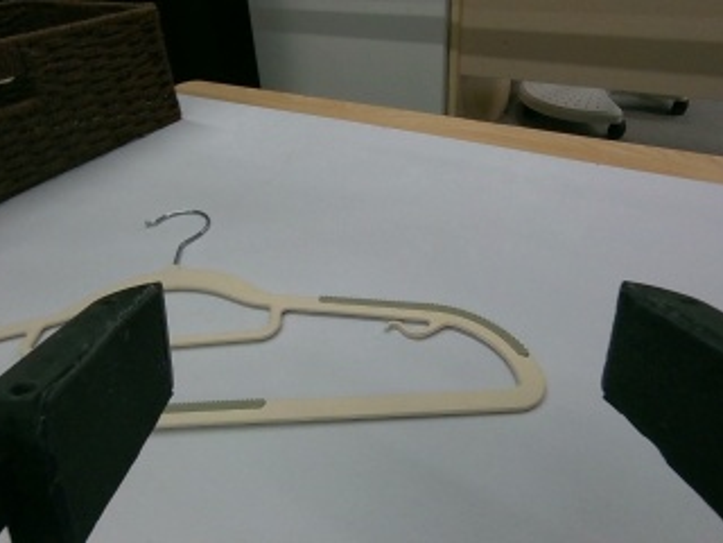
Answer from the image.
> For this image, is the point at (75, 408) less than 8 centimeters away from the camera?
Yes
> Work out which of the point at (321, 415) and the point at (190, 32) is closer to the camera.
The point at (321, 415)
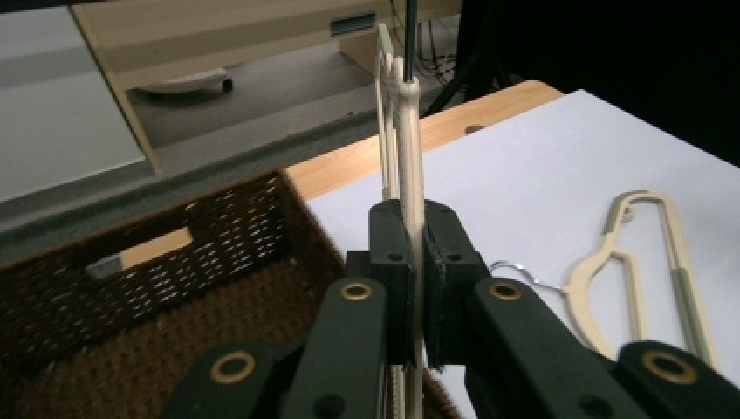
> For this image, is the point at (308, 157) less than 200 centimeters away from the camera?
Yes
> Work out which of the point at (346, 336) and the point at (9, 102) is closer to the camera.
The point at (346, 336)
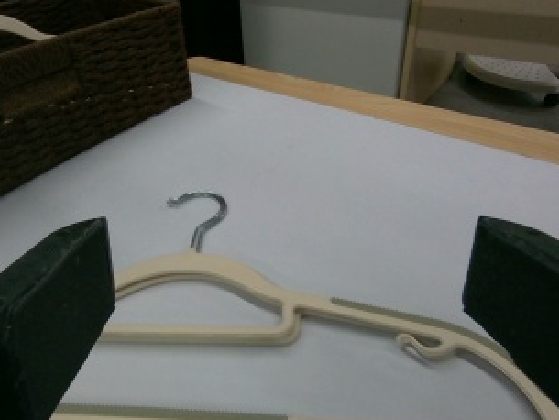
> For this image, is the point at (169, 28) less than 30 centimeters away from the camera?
No
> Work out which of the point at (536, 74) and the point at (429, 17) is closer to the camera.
The point at (429, 17)
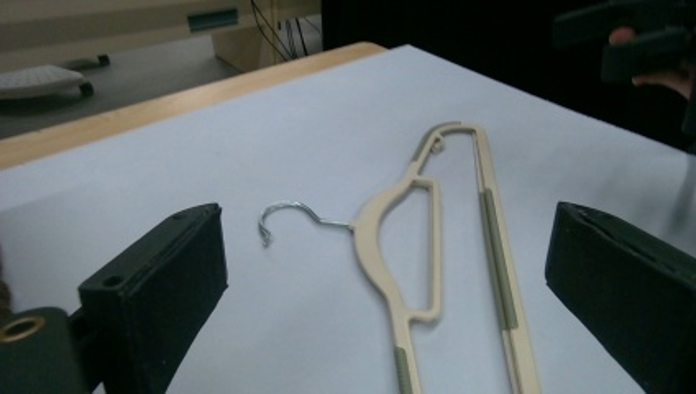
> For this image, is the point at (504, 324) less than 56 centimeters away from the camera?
Yes
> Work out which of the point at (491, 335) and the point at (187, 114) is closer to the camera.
The point at (491, 335)
